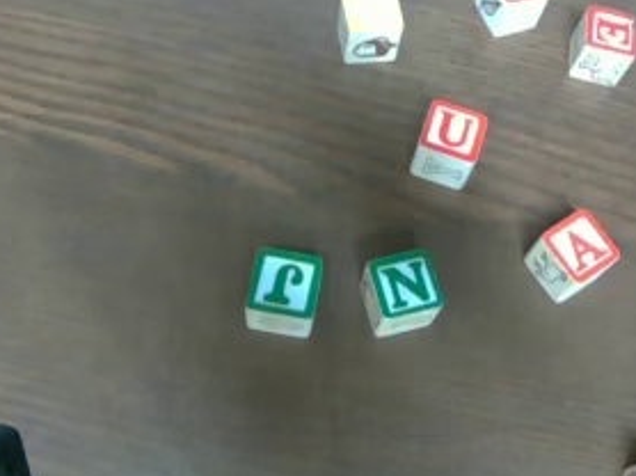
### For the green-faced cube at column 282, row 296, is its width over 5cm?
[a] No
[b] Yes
[a]

